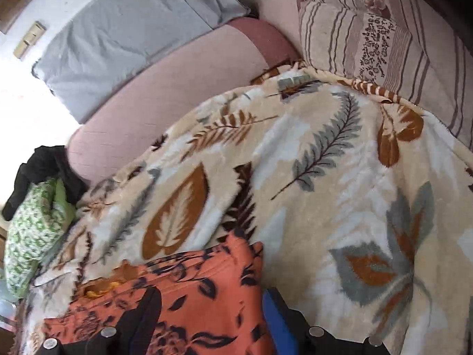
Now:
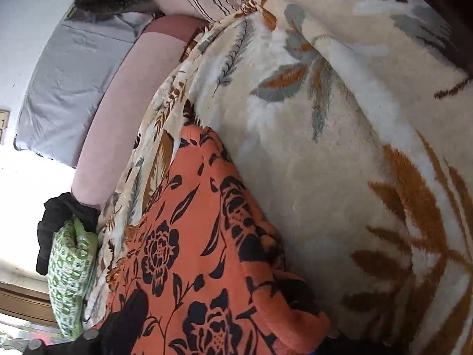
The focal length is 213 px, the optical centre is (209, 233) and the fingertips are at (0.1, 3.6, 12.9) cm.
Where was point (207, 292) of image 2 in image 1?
out of view
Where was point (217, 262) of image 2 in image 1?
out of view
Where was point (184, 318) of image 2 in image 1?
out of view
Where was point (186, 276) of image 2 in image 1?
out of view
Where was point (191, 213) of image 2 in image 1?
out of view
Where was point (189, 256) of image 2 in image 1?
out of view
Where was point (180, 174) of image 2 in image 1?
[214, 284]
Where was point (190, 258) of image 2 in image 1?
out of view
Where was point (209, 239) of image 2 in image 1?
out of view
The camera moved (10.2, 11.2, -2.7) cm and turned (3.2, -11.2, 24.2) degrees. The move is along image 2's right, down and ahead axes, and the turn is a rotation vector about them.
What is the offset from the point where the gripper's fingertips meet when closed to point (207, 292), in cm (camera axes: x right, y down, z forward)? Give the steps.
In image 1: out of view, so can't triangulate
Depth by eye: about 12.9 cm
Right of the camera = (x - centre x) * depth / focal length = (207 - 209) * 12.9 / 213 = -0.1 cm
Down from the camera = (y - centre y) * depth / focal length = (292 - 233) * 12.9 / 213 = 3.6 cm
Offset = (right, down, depth) - fingertips = (-0.1, 3.6, 12.9) - (0.1, 3.6, 12.9) = (-0.2, 0.0, 0.0) cm
Would the fingertips close on that exact spot? yes
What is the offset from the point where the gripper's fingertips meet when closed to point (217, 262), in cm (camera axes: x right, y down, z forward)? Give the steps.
In image 1: out of view, so can't triangulate
Depth by eye: about 12.9 cm
Right of the camera = (x - centre x) * depth / focal length = (217 - 209) * 12.9 / 213 = 0.5 cm
Down from the camera = (y - centre y) * depth / focal length = (262 - 233) * 12.9 / 213 = 1.8 cm
Offset = (right, down, depth) - fingertips = (0.5, 1.8, 12.9) - (0.1, 3.6, 12.9) = (0.4, -1.8, 0.0) cm
Would the fingertips close on that exact spot? no
